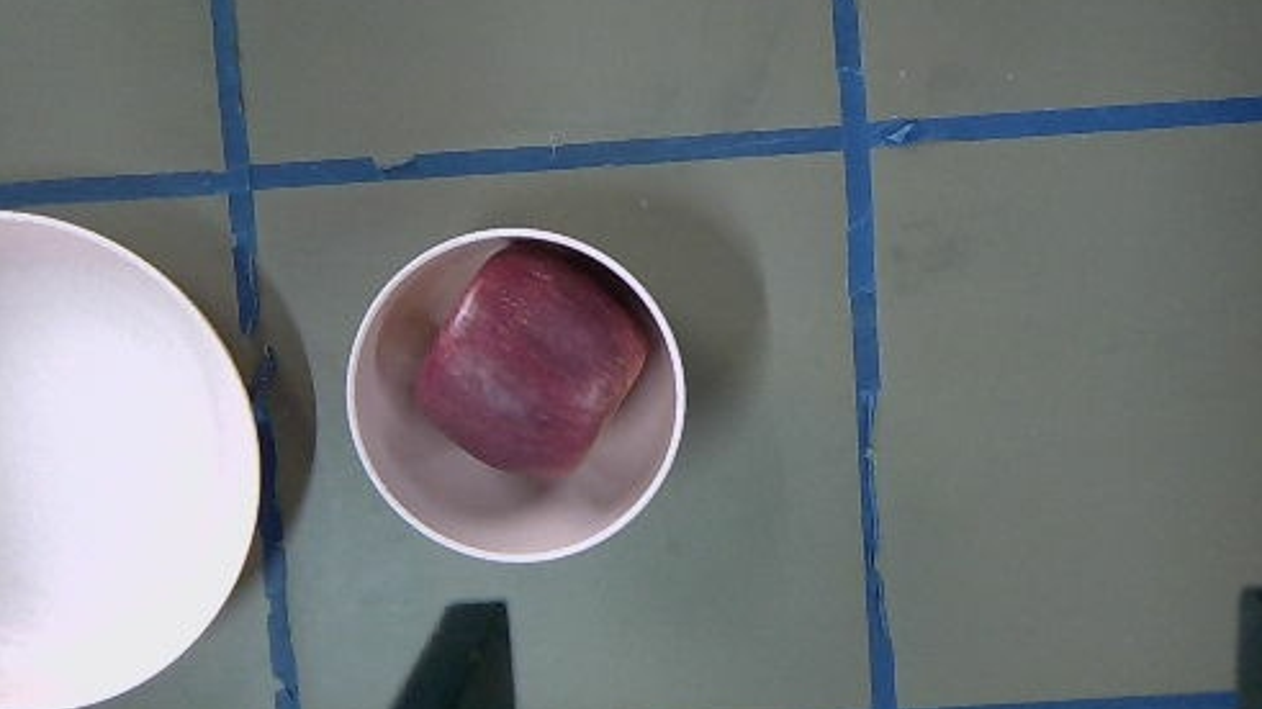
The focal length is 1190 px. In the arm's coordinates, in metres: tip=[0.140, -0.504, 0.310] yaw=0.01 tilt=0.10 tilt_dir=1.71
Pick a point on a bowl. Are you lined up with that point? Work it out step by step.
Bowl: at (474, 509)
Where the gripper would land: (828, 335)
Offset right in the picture: about -0.134 m
Offset up in the picture: about -0.059 m
Picture right, in the arm's axes = (cos(yaw), sin(yaw)) = (cos(0.01), sin(0.01)) = (1.000, 0.010)
Picture up, in the arm's axes = (-sin(yaw), cos(yaw)) = (-0.010, 1.000)
Move = offset right * picture right + offset up * picture up = -0.134 * (1.000, 0.010) + (-0.059) * (-0.010, 1.000) = (-0.133, -0.060) m
New position = tip + move = (0.140, -0.504) + (-0.133, -0.060) = (0.007, -0.564) m
Length of the move = sqrt((-0.133)^2 + (-0.060)^2) = 0.146 m
Lined up (within 0.02 m)? 0.146 >= 0.02, so no
